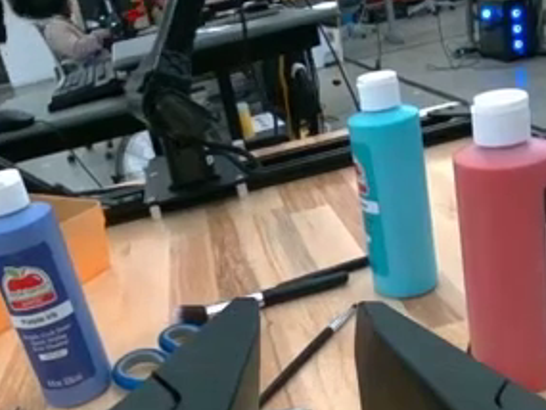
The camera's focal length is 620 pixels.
Could you check which is nearer to the camera, the surface at x=123, y=213 or the surface at x=432, y=372?
the surface at x=432, y=372
If you measured straight from the surface at x=255, y=318 to the surface at x=123, y=213 with a ruler, what would you get? Say it as you would aloud.
sixty-nine centimetres
quick check: the surface at x=326, y=23 or the surface at x=255, y=318 closer to cam?
the surface at x=255, y=318
